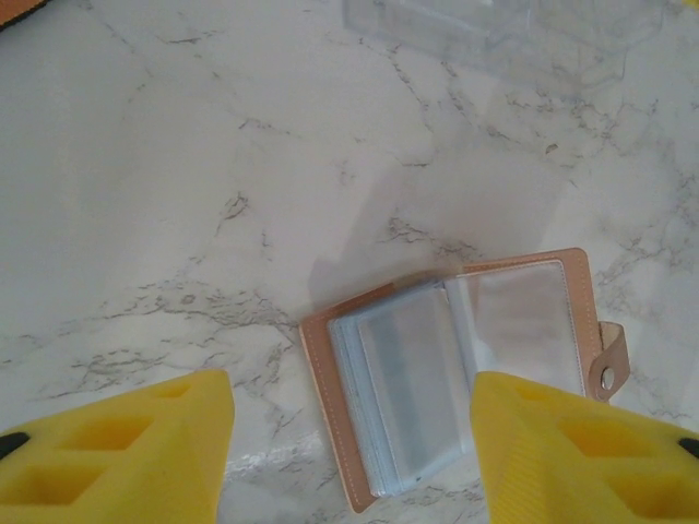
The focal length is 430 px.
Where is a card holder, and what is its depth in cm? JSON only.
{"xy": [522, 310], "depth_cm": 22.4}
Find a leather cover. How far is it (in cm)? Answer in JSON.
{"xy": [601, 338], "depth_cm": 21.3}
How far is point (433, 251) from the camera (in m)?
0.24
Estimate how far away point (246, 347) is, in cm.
19.1
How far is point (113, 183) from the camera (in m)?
0.16
